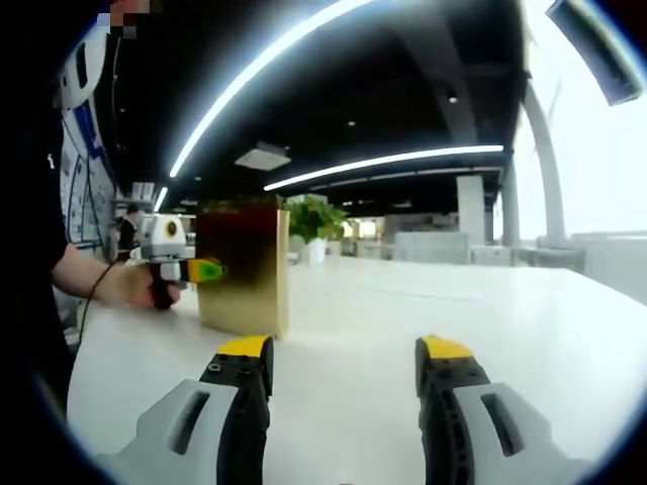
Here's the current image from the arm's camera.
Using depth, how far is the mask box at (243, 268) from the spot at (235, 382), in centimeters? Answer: 19 cm
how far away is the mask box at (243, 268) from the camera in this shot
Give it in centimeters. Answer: 23 cm
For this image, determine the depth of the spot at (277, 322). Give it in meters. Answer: 0.23 m
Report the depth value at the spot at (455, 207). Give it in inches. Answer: 189 in
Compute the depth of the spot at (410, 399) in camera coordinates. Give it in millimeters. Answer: 127 mm
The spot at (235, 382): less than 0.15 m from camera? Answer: yes
